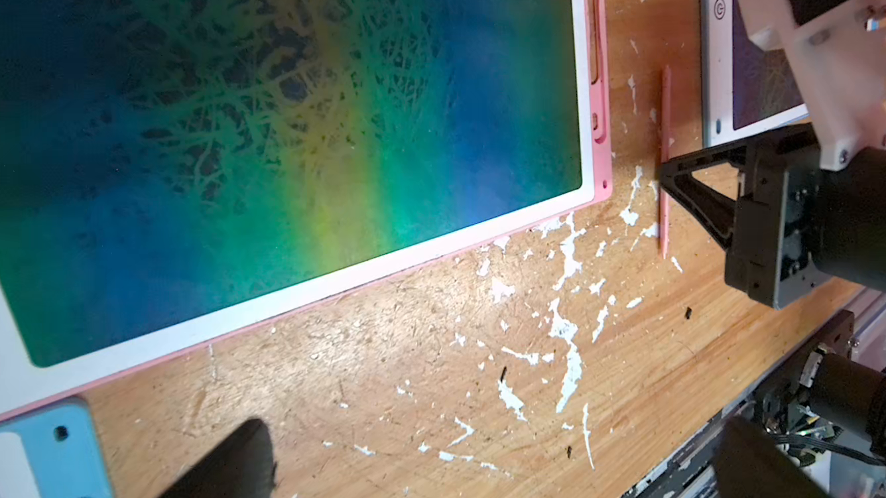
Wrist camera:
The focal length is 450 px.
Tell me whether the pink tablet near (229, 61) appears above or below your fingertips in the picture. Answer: above
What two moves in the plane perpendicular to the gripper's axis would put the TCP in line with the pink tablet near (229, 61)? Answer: left 3.6 inches, then up 2.2 inches
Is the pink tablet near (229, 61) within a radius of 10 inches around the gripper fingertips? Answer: yes
